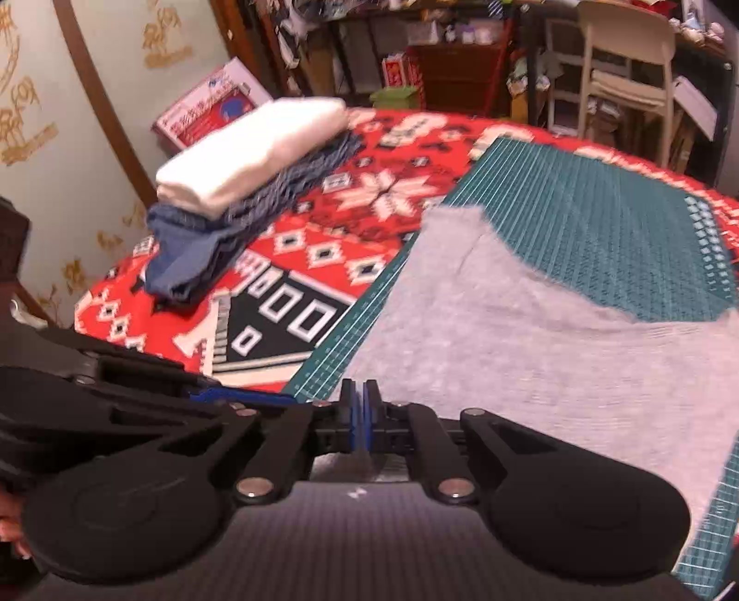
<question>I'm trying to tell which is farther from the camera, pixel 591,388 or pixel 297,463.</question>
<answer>pixel 591,388</answer>
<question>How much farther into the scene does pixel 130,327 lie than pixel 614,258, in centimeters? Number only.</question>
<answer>6.4</answer>
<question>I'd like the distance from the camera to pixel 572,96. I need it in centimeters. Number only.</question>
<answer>125.2</answer>
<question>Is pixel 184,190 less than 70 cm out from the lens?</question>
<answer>Yes.</answer>
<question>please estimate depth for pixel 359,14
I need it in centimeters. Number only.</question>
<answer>149.5</answer>
